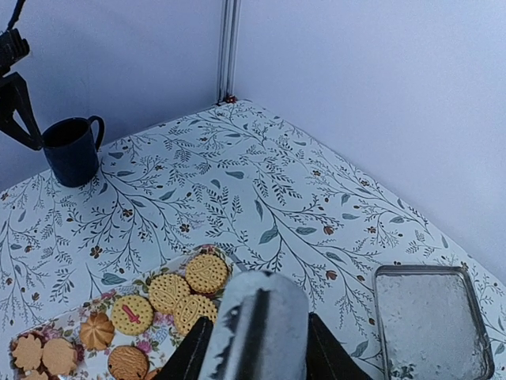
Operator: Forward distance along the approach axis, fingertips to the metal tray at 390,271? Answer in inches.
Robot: 7.3 inches.
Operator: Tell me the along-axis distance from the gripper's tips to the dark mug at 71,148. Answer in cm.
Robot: About 26.4 centimetres along the axis.
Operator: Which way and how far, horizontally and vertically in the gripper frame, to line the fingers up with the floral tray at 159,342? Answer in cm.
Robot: The sideways and vertical offset from the gripper's axis to the floral tray at 159,342 is 9.8 centimetres to the left and 15.6 centimetres down.
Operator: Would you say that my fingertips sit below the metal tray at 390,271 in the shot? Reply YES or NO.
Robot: YES.
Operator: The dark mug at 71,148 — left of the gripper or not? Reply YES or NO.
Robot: YES
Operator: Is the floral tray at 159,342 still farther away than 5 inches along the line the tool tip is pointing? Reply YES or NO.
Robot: NO
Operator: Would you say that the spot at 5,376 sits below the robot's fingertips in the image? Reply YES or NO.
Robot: YES.
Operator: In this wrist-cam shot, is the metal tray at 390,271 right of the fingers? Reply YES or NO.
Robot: YES
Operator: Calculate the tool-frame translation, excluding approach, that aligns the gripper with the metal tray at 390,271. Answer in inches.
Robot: To line the gripper up with the metal tray at 390,271 in its own frame, it should move 7.4 inches to the right and 6.1 inches down.
